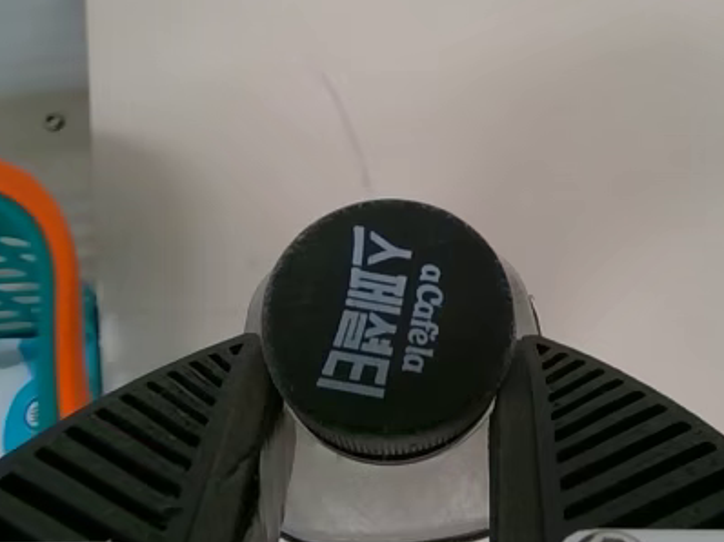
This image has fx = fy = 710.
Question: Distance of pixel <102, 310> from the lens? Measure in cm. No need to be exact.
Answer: Pixel <102, 310> sits about 32 cm away.

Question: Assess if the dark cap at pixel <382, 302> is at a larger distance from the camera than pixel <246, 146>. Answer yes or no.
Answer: no

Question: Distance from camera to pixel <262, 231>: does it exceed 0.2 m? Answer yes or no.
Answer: yes

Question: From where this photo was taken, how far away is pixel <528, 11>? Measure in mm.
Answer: Approximately 344 mm.

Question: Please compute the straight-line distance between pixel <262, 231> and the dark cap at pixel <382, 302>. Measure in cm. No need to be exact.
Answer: I'd say 22 cm.

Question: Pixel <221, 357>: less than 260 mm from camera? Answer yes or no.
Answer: yes

